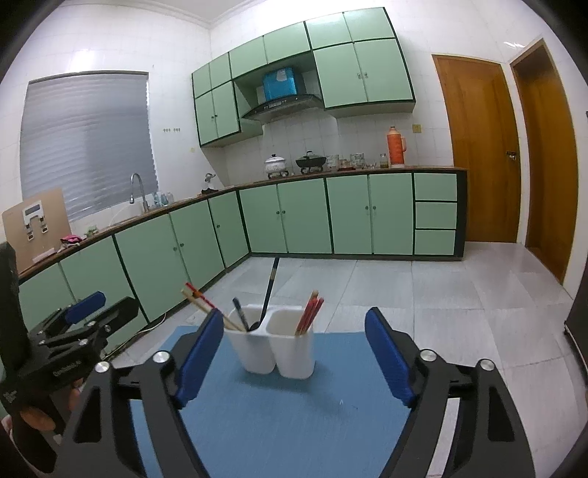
Between the point at (125, 348) and the point at (249, 225), the greater distance from the camera belongs to the point at (249, 225).
Between the point at (111, 253) and the point at (338, 134), the greater distance from the camera belongs to the point at (338, 134).
Between the point at (287, 89) and the point at (132, 353), the greater distance from the camera belongs to the point at (287, 89).
The range from the camera to the point at (478, 242) is 6.0ft.
The distance separating the point at (338, 134) and the point at (111, 253) is roughly 7.4ft.
A string stretched from the point at (478, 242) to the point at (125, 348) would measure 10.8ft.
